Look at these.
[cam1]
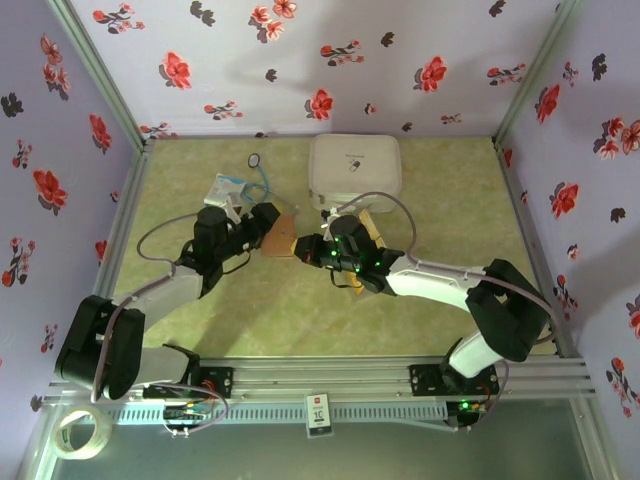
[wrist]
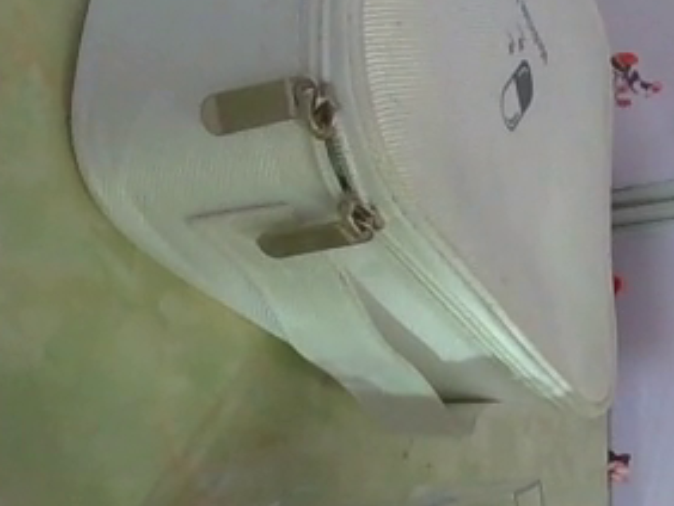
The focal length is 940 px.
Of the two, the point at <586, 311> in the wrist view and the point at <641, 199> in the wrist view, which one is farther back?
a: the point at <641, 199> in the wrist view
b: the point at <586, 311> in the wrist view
a: the point at <641, 199> in the wrist view
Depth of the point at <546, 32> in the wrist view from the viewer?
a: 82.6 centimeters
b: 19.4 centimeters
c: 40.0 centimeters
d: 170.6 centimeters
c: 40.0 centimeters
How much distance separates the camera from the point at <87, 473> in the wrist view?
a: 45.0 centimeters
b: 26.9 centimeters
b: 26.9 centimeters
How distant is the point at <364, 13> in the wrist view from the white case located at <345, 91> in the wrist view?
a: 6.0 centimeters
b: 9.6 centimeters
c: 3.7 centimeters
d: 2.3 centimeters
d: 2.3 centimeters
